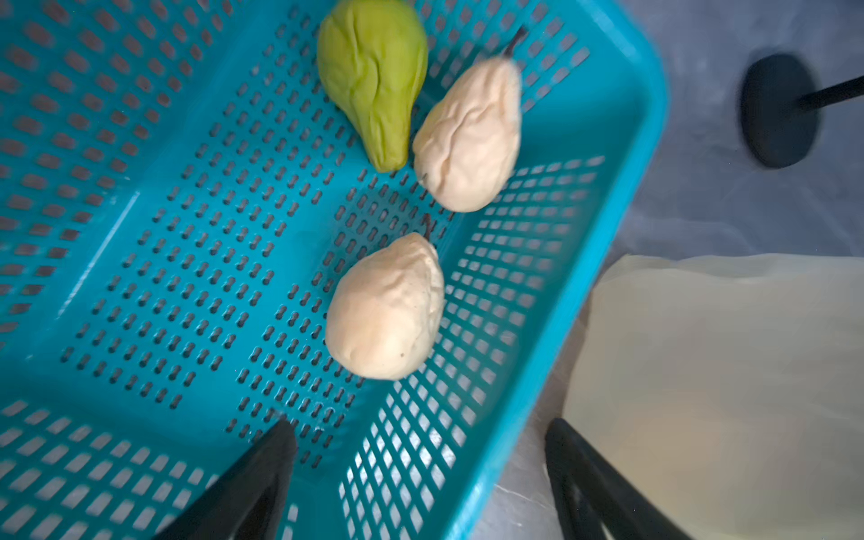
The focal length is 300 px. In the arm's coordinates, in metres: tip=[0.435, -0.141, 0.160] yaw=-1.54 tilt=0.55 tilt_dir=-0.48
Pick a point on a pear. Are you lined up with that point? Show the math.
Pear: pixel (373, 51)
Spot straight below the gripper: (386, 366)
Error right in the image ≈ -0.005 m
Error up in the image ≈ 0.156 m
Image right, in the arm's axes = (cos(yaw), sin(yaw)) = (cos(-1.54), sin(-1.54)) = (0.031, -1.000)
Image up, in the arm's axes = (-sin(yaw), cos(yaw)) = (1.000, 0.031)
Move = error right × image right + error up × image up = -0.005 × (0.031, -1.000) + 0.156 × (1.000, 0.031) = (0.156, 0.010) m
Goal = tip + move = (0.435, -0.141) + (0.156, 0.010) = (0.591, -0.131) m
Distance to move = √(0.156² + 0.010²) = 0.156 m
Lined up (within 0.02 m)? 0.156 ≥ 0.02, so no
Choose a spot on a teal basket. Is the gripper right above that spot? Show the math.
Teal basket: pixel (196, 201)
Spot straight below the gripper: (386, 366)
Error right in the image ≈ -0.109 m
Error up in the image ≈ 0.090 m
Image right, in the arm's axes = (cos(yaw), sin(yaw)) = (cos(-1.54), sin(-1.54)) = (0.031, -1.000)
Image up, in the arm's axes = (-sin(yaw), cos(yaw)) = (1.000, 0.031)
Move = error right × image right + error up × image up = -0.109 × (0.031, -1.000) + 0.090 × (1.000, 0.031) = (0.087, 0.112) m
Goal = tip + move = (0.435, -0.141) + (0.087, 0.112) = (0.522, -0.029) m
Distance to move = √(0.087² + 0.112²) = 0.142 m
Lined up (within 0.02 m)? 0.142 ≥ 0.02, so no
